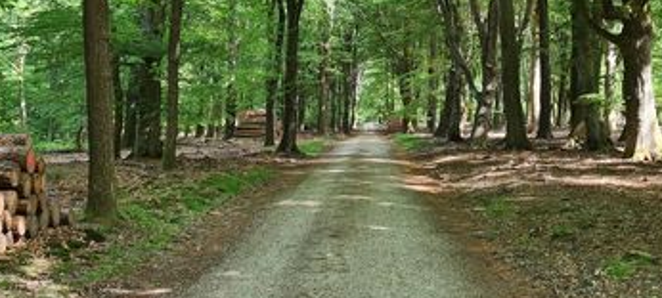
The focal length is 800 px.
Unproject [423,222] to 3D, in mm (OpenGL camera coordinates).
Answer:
(1539, -1216, -13285)

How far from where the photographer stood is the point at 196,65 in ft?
101

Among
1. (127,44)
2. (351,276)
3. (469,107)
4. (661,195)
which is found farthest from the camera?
(469,107)

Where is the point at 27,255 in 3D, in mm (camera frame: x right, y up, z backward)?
(-3517, -1228, -9564)

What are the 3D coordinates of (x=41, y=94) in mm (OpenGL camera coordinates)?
(-10373, 1969, -29244)

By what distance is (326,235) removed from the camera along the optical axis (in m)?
11.9

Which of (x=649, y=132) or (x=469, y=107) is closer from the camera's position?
(x=649, y=132)

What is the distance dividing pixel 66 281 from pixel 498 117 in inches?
2001

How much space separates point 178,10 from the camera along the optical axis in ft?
62.8

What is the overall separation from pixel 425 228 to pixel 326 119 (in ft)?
148

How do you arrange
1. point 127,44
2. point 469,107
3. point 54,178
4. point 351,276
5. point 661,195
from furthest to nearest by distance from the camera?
point 469,107, point 127,44, point 54,178, point 661,195, point 351,276

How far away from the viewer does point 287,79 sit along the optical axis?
28787 millimetres

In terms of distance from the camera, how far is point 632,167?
58.2ft

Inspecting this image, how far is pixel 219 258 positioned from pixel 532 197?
273 inches

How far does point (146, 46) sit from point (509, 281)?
15.1 m

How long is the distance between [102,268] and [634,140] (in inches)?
535

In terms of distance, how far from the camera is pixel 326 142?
4383cm

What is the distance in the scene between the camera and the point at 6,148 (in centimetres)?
1032

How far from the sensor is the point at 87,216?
1221 cm

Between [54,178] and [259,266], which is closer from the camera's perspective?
[259,266]

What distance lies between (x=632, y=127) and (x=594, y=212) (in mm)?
7241

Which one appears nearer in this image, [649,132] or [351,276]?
[351,276]

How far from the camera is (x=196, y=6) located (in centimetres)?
2965
